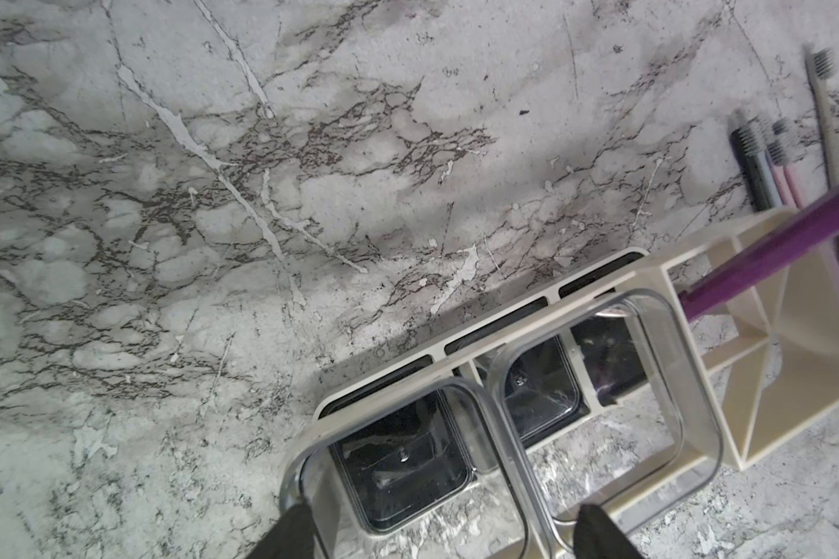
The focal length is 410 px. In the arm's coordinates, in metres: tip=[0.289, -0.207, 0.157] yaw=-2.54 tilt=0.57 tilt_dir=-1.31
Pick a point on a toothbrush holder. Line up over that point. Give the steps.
Toothbrush holder: pixel (787, 378)
Going straight down, the gripper lands at: (384, 402)
Offset right in the picture: about 0.168 m
Offset up in the picture: about 0.020 m
Picture right, in the arm's axes = (cos(yaw), sin(yaw)) = (cos(-2.54), sin(-2.54)) = (-0.824, -0.566)
Picture up, in the arm's axes = (-sin(yaw), cos(yaw)) = (0.566, -0.824)
Move = offset right * picture right + offset up * picture up = 0.168 * (-0.824, -0.566) + 0.020 * (0.566, -0.824) = (-0.127, -0.112) m
Goal = tip + move = (0.289, -0.207) + (-0.127, -0.112) = (0.162, -0.319) m
Distance to move = sqrt((-0.127)^2 + (-0.112)^2) = 0.169 m
Lined up before moving (within 0.02 m)? 0.169 >= 0.02, so no
